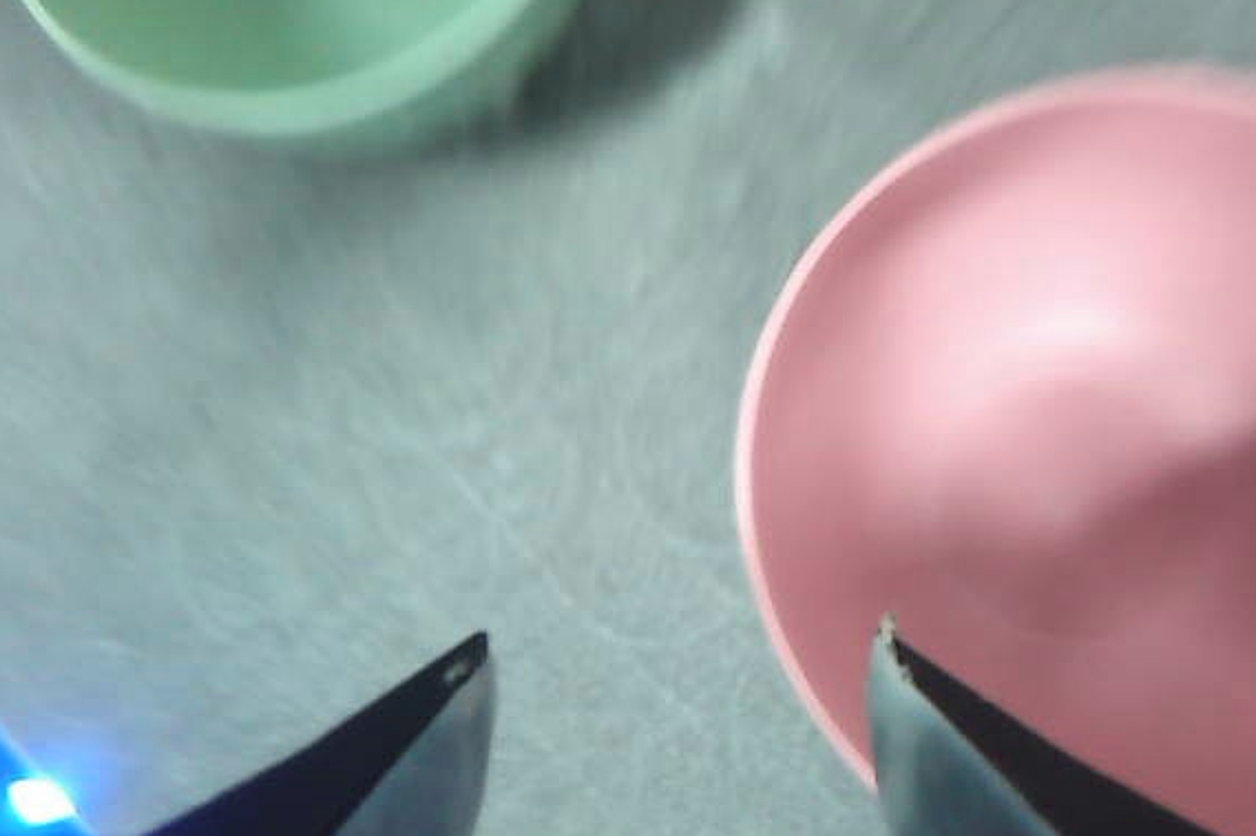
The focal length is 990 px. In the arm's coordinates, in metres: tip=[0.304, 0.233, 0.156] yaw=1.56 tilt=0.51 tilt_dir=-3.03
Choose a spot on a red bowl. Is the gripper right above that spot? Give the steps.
Red bowl: at (1086, 423)
Where the gripper would land: (712, 629)
Gap right in the picture ≈ 0.093 m
Gap up in the picture ≈ 0.054 m
Picture right, in the arm's axes = (cos(yaw), sin(yaw)) = (cos(1.56), sin(1.56)) = (0.011, 1.000)
Picture up, in the arm's axes = (-sin(yaw), cos(yaw)) = (-1.000, 0.011)
Move = gap right × picture right + gap up × picture up = 0.093 × (0.011, 1.000) + 0.054 × (-1.000, 0.011) = (-0.053, 0.094) m
Goal = tip + move = (0.304, 0.233) + (-0.053, 0.094) = (0.251, 0.327) m
Distance to move = √((-0.053)² + 0.094²) = 0.108 m
Lined up (within 0.02 m)? 0.108 ≥ 0.02, so no
